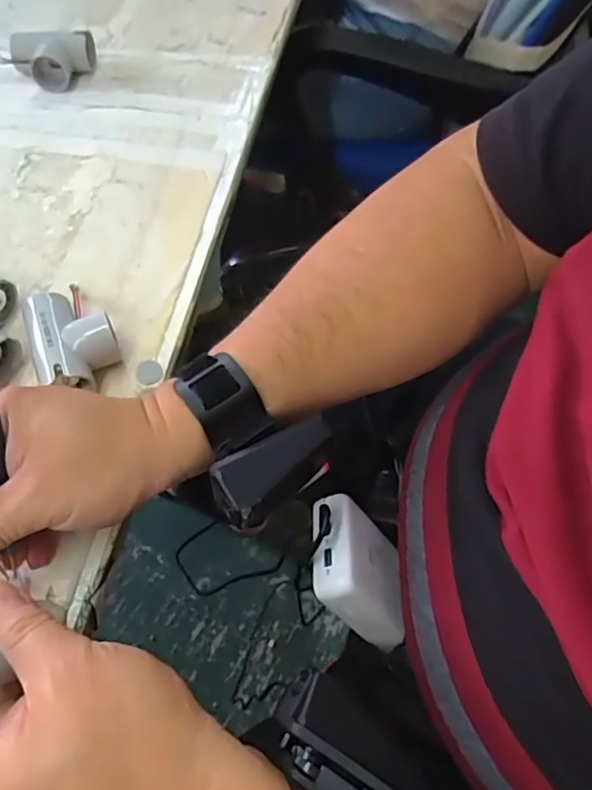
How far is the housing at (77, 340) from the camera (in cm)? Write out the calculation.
Opposite edges: (29, 340), (118, 340)
Real size ~ 5.9 cm
Size in pixels = 118 - 29 = 89 px
Focal length ~ 600 px
Depth = focal length * real size / size in pixels = 600 * 5.9 / 89 = 39.8 cm
